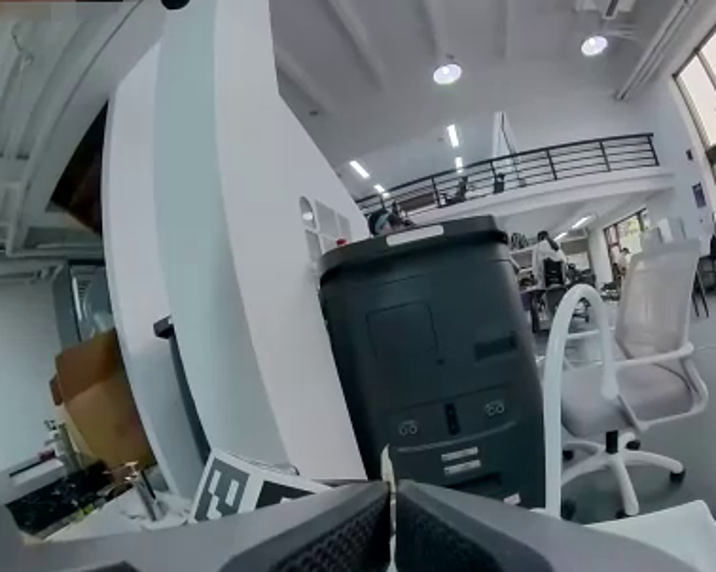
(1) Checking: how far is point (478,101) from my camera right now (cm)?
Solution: 501.5 cm
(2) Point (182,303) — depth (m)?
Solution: 0.502 m
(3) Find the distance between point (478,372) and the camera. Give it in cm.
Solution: 62.6 cm
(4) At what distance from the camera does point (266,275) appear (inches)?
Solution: 20.4 in
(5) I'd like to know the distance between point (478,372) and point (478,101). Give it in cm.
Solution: 616.9 cm
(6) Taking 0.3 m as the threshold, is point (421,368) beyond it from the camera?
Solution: Yes
